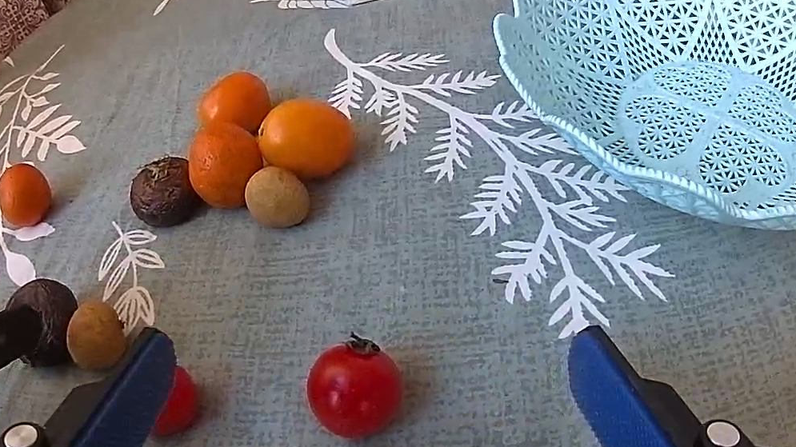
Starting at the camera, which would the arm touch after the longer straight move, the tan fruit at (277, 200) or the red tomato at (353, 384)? the tan fruit
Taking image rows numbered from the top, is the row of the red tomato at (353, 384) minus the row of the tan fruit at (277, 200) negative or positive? positive
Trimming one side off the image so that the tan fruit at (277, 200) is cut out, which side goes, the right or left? left
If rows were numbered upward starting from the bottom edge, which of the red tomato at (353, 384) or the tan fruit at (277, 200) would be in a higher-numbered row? the tan fruit
